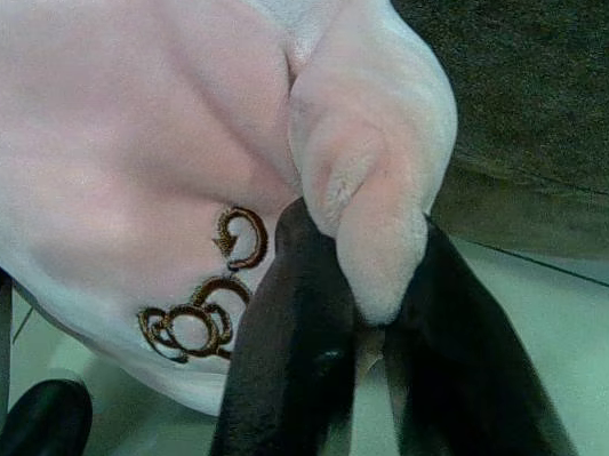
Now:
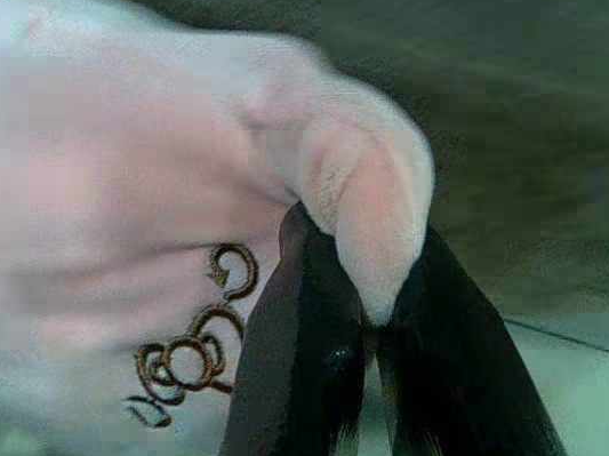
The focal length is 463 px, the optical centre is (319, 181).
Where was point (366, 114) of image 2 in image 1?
moved
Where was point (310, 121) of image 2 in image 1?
moved
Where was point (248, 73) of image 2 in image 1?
moved
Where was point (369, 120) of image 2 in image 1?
moved
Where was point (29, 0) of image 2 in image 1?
out of view
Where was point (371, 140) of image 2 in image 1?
moved
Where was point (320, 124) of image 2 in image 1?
moved
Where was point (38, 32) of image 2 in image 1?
out of view
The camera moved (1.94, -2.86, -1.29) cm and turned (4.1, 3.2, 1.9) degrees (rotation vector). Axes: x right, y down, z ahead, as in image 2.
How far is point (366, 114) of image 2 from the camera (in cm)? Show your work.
Match in image 1: it moved, so can't triangulate
Estimated depth ≈ 7.5 cm
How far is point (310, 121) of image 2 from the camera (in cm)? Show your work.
Match in image 1: it moved, so can't triangulate
Estimated depth ≈ 8.1 cm
